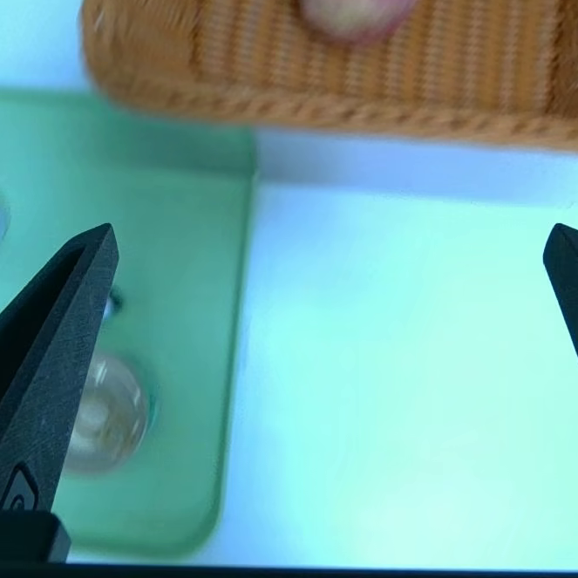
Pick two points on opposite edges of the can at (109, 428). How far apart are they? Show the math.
True size ≈ 5.8 cm
Edges: (98, 473), (127, 364)
Size in the image = sqrt((127 - 98)^2 + (473 - 364)^2) = 113 px
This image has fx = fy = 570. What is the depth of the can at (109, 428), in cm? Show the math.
Distance from the camera = focal length * true size / size in the image = 570 * 5.8 / 113 = 29.3 cm
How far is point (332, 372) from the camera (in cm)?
33.7
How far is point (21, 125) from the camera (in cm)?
35.4
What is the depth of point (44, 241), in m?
0.345
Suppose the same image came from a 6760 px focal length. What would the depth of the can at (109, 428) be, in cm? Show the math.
Distance from the camera = focal length * true size / size in the image = 6760 * 5.8 / 113 = 347.0 cm
